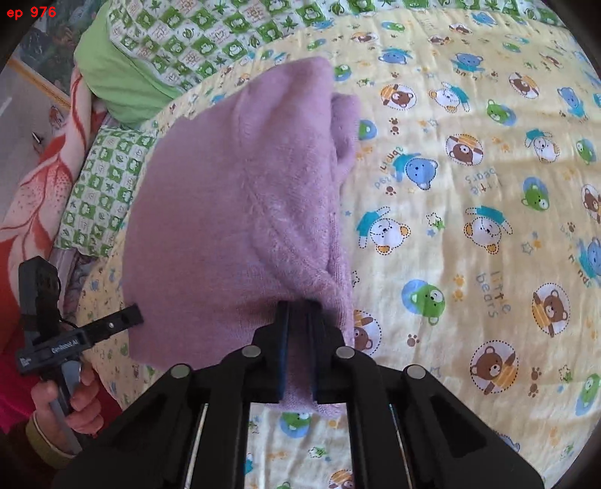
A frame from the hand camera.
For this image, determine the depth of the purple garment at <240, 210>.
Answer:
approximately 0.127 m
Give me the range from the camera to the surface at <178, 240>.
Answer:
approximately 0.149 m
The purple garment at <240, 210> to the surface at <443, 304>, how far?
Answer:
approximately 0.130 m
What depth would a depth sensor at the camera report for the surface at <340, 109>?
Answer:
approximately 0.153 m
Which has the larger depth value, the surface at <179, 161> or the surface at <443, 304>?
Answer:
the surface at <179, 161>
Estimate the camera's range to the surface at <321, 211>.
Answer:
approximately 0.111 m
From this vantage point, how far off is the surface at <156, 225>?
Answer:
approximately 0.165 m
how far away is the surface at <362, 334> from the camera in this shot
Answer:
approximately 0.127 m
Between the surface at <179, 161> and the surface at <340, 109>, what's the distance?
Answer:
approximately 0.144 m
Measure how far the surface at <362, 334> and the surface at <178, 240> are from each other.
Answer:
approximately 0.139 m
